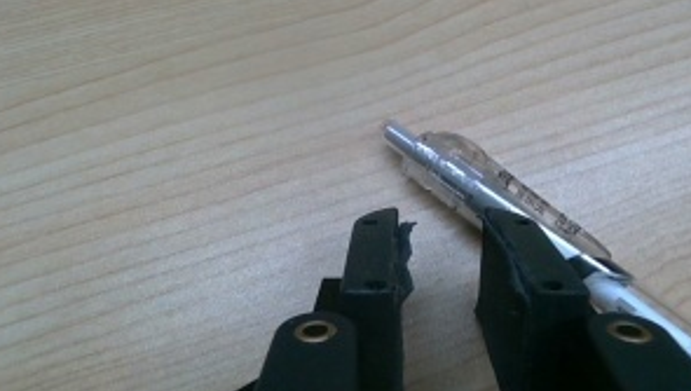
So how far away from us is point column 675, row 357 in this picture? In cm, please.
~5.8 cm
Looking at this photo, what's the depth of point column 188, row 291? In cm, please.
~11.9 cm
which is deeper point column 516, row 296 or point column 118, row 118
point column 118, row 118
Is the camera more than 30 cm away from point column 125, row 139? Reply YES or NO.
NO
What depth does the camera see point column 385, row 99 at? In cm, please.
~14.0 cm
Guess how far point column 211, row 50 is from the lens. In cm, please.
~15.6 cm
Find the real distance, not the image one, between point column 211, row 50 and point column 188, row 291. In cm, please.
~7.5 cm
